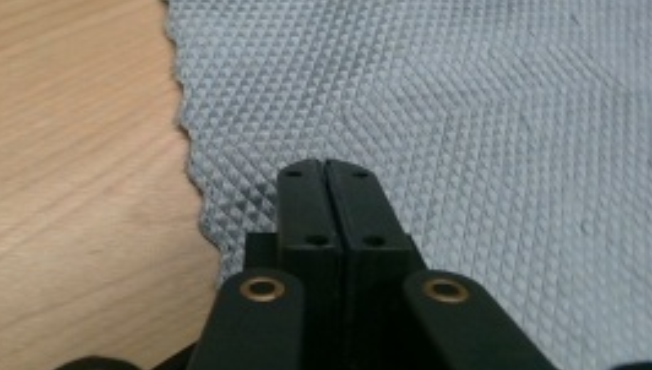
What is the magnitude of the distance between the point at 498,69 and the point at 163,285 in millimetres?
128

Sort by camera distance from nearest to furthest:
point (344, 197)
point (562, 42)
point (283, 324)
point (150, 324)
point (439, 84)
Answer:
point (283, 324)
point (344, 197)
point (150, 324)
point (439, 84)
point (562, 42)

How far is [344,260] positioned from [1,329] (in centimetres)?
9.1

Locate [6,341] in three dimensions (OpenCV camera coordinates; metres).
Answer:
(-0.075, 0.037, 0.118)

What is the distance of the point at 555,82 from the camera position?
0.19 metres

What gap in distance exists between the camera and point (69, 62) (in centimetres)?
14.9

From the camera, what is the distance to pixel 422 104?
0.17 meters

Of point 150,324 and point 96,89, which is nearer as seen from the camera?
point 150,324

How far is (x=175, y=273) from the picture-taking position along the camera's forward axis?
5.12 inches

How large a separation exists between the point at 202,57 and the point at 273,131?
35mm

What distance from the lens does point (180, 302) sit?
13.1 cm

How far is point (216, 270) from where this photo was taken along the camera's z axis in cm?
12.9

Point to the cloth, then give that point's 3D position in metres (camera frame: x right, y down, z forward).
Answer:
[511, 64], at (0.062, -0.041, 0.186)

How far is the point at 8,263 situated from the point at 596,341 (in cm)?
14.7

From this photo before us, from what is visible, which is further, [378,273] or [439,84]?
[439,84]

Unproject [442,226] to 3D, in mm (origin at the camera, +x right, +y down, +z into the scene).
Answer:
(32, 12, 152)

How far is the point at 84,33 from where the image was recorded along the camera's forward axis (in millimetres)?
154

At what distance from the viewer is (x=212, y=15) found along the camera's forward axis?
0.16 metres
